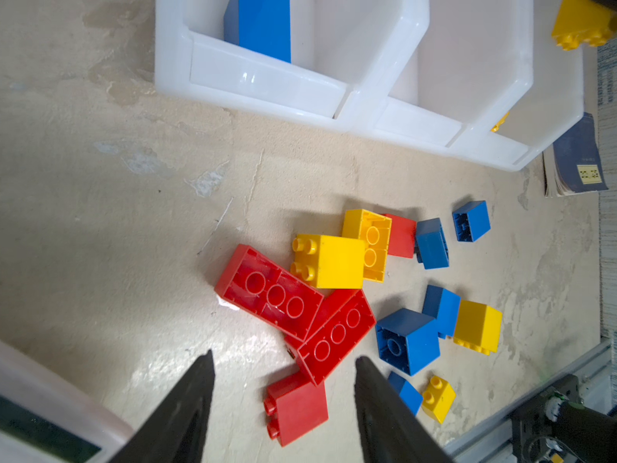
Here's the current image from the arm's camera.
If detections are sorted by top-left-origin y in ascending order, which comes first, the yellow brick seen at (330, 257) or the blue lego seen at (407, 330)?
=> the yellow brick
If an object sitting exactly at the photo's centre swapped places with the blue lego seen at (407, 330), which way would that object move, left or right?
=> right
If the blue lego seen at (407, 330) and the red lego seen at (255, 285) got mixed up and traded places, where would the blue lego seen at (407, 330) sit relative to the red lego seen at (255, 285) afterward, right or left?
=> left
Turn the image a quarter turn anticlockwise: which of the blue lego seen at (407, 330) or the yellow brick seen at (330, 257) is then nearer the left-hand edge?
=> the yellow brick
